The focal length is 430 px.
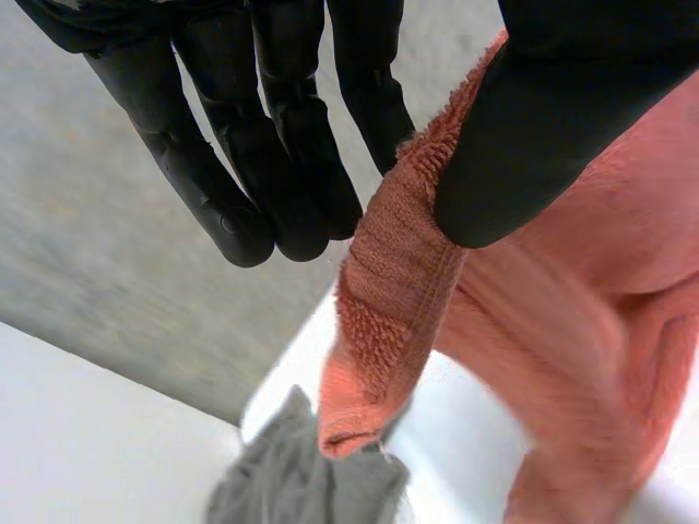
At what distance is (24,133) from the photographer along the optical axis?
0.543 meters

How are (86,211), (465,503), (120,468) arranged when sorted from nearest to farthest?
(465,503), (120,468), (86,211)

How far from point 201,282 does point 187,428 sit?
0.222m

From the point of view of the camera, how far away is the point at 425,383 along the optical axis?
45.8 cm

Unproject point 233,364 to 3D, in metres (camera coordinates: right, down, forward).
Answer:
(-0.200, 0.168, 0.728)

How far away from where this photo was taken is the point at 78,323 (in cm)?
62.5

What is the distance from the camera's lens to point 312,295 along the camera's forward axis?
75.1 cm

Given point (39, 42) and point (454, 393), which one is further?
point (39, 42)

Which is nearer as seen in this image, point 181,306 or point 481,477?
point 481,477

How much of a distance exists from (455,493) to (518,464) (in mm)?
62

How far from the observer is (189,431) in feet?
2.096

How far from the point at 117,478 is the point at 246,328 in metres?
0.294

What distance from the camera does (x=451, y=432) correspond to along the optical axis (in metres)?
0.403

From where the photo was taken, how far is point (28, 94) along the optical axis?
53.3 centimetres

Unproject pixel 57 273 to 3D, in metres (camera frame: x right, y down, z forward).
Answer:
(-0.413, 0.011, 0.598)

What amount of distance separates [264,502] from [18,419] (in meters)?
0.285

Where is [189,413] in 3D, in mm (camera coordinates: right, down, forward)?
(-259, 237, 685)

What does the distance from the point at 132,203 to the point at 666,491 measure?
65.7 cm

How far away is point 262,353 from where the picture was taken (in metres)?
0.743

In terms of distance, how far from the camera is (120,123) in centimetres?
57.8

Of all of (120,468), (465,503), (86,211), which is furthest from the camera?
(86,211)

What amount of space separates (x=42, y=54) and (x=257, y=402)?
22.96 inches

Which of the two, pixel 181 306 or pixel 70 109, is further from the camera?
pixel 181 306
